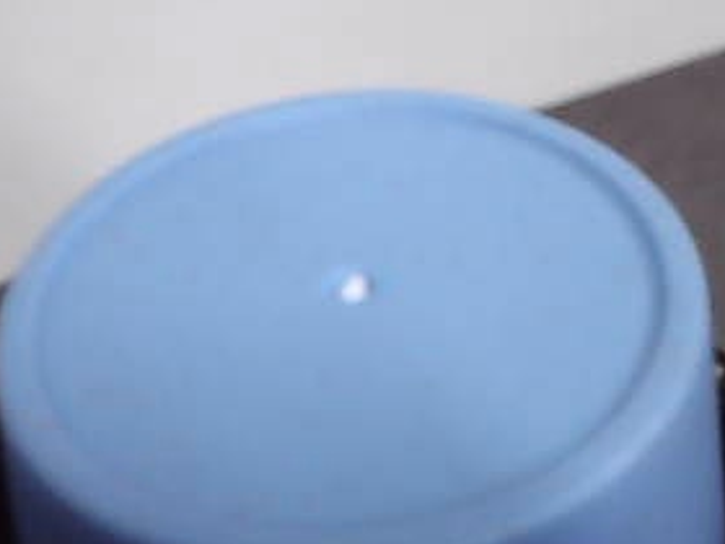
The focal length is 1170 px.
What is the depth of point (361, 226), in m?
0.098
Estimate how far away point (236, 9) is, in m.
0.754
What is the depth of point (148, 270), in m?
0.096
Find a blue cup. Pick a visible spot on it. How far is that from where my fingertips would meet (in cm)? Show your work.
Where the fingertips would meet: pixel (380, 379), depth ≈ 13.3 cm
Blue cup: pixel (358, 418), depth ≈ 8.4 cm
Forward = object depth − fingertip depth = 8.4 − 13.3 = -4.9 cm
Right of the fingertips ≈ -0.2 cm
Down from the fingertips ≈ -0.7 cm
Distance = √(forward² + right² + down²) = √((-4.9)² + (-0.2)² + (-0.7)²) = 5.0 cm
